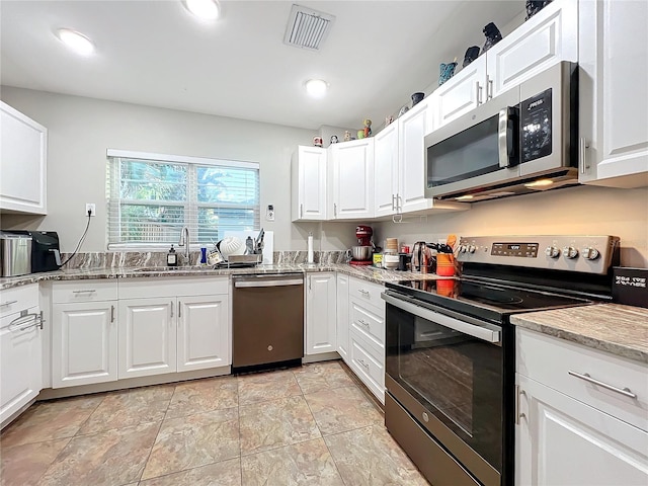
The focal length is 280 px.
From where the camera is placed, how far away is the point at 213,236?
2951 millimetres

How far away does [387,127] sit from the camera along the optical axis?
2391mm

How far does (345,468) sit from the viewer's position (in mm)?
1406

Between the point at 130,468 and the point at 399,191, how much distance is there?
233 cm

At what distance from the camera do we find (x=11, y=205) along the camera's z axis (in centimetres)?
205

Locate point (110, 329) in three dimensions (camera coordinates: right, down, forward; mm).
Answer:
(-1583, 643, 2102)

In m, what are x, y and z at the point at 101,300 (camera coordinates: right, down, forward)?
(-1.64, 0.42, 2.09)

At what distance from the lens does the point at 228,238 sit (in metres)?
2.73

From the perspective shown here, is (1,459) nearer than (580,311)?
No

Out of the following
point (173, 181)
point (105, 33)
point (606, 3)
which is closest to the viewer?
point (606, 3)

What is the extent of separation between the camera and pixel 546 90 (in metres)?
1.11

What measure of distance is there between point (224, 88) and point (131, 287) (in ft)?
5.84

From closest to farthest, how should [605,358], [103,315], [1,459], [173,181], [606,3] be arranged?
[605,358]
[606,3]
[1,459]
[103,315]
[173,181]

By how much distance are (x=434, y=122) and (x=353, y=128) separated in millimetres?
1562

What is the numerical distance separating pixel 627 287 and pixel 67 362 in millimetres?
3204

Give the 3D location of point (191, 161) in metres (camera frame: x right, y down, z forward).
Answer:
(-1.34, -0.82, 2.86)

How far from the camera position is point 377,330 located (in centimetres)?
188

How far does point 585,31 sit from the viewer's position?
1.04 meters

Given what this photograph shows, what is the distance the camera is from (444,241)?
2.20 meters

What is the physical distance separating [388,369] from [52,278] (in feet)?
7.69

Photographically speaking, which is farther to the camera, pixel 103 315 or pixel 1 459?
pixel 103 315

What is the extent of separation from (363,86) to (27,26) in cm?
223

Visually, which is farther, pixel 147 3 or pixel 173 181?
pixel 173 181
